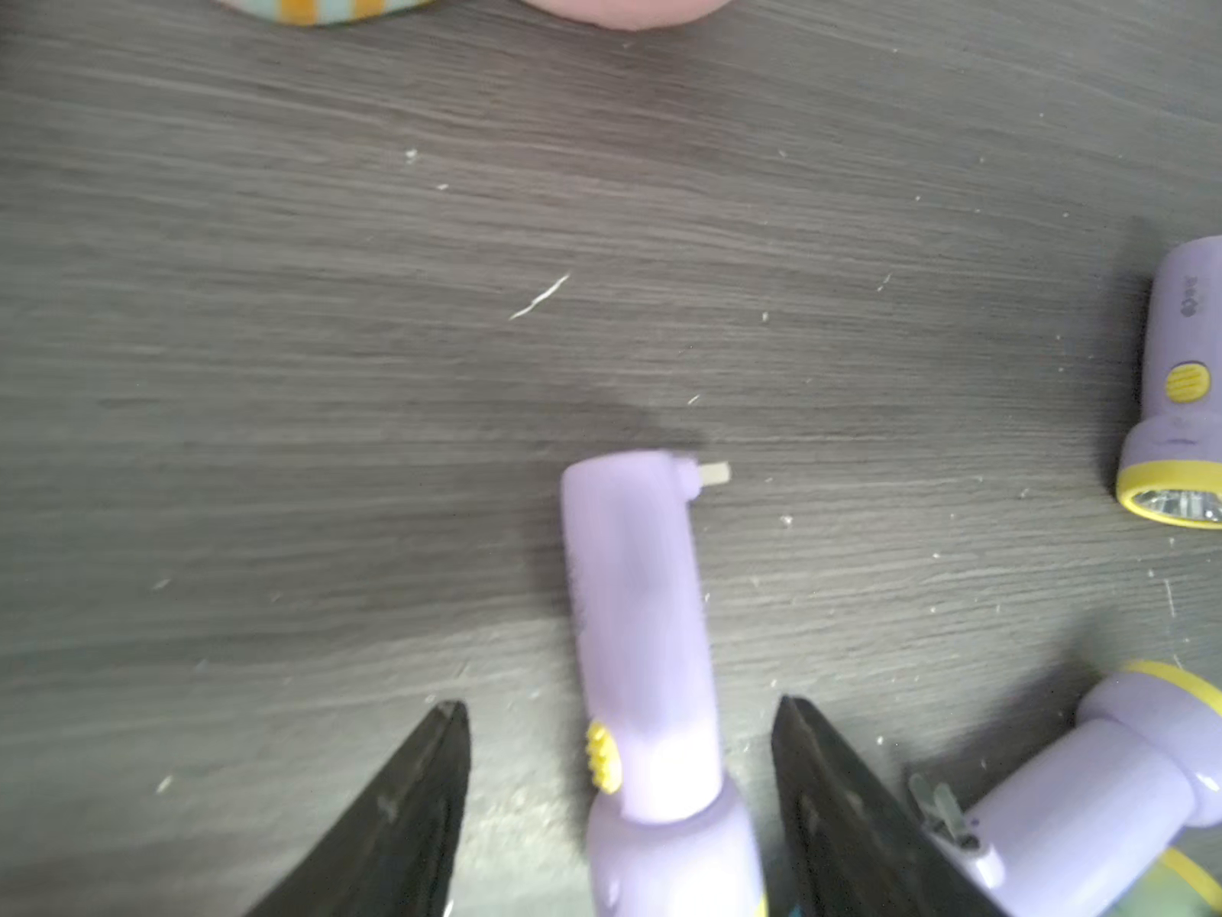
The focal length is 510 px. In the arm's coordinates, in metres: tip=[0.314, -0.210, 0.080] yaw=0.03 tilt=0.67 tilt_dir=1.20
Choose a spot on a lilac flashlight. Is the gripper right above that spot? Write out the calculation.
Lilac flashlight: pixel (673, 848)
Going straight down, the gripper lands at: (551, 648)
Gap right in the picture ≈ 0.022 m
Gap up in the picture ≈ -0.036 m
Picture right, in the arm's axes = (cos(yaw), sin(yaw)) = (cos(0.03), sin(0.03)) = (1.000, 0.030)
Picture up, in the arm's axes = (-sin(yaw), cos(yaw)) = (-0.030, 1.000)
Move = gap right * picture right + gap up * picture up = 0.022 * (1.000, 0.030) + (-0.036) * (-0.030, 1.000) = (0.023, -0.035) m
New position = tip + move = (0.314, -0.210) + (0.023, -0.035) = (0.337, -0.245) m
Distance to move = sqrt(0.023^2 + (-0.035)^2) = 0.042 m
Lined up (within 0.02 m)? 0.042 >= 0.02, so no
